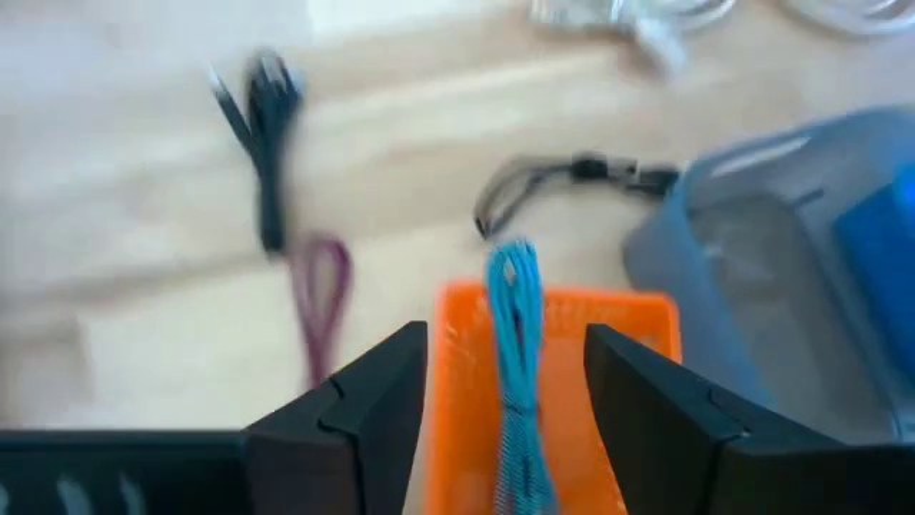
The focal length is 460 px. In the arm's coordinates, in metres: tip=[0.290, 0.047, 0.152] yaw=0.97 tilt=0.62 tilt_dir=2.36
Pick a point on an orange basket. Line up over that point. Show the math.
Orange basket: pixel (639, 314)
Where the gripper would land: (454, 363)
Gap right in the picture ≈ 0.088 m
Gap up in the picture ≈ 0.023 m
Picture right, in the arm's axes = (cos(yaw), sin(yaw)) = (cos(0.97), sin(0.97)) = (0.565, 0.825)
Picture up, in the arm's axes = (-sin(yaw), cos(yaw)) = (-0.825, 0.565)
Move = gap right · picture right + gap up · picture up = 0.088 · (0.565, 0.825) + 0.023 · (-0.825, 0.565) = (0.031, 0.086) m
New position = tip + move = (0.290, 0.047) + (0.031, 0.086) = (0.321, 0.133) m
Distance to move = √(0.031² + 0.086²) = 0.091 m
Lined up before moving (within 0.02 m)? 0.091 ≥ 0.02, so no
